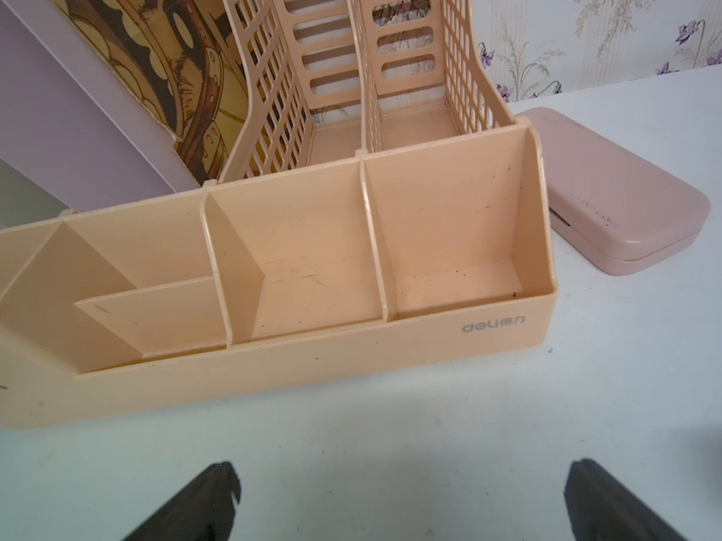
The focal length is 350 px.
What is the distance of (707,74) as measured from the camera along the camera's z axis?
1.038 feet

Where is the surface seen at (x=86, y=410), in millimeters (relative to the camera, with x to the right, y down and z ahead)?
(-146, 72, 205)

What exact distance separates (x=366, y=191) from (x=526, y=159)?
7.6 centimetres

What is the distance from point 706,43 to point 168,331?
56.4 centimetres

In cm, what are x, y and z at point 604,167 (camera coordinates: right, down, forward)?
(16.7, -6.6, 21.9)

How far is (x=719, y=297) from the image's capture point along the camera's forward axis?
17.2cm

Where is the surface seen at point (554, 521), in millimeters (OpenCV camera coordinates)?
(81, 99, 133)

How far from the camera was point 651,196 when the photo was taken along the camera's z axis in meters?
0.19

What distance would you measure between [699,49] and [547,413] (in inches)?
17.55

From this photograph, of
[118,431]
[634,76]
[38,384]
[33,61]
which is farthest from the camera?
[634,76]

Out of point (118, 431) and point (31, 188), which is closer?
point (31, 188)

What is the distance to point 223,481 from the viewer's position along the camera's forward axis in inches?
3.72

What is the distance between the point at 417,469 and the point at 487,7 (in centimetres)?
39.1

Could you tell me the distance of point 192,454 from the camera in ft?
0.64

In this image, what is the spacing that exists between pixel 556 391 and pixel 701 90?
13.74 inches

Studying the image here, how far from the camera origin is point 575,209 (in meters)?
0.21

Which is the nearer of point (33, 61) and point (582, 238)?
point (33, 61)

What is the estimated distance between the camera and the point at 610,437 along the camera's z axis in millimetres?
146

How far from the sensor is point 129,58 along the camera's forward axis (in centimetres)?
18.8

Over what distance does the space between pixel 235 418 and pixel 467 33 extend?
0.28m

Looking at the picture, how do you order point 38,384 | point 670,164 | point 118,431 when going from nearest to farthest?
point 38,384 < point 118,431 < point 670,164

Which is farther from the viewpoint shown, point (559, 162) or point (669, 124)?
point (669, 124)

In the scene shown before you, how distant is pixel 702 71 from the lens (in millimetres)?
322
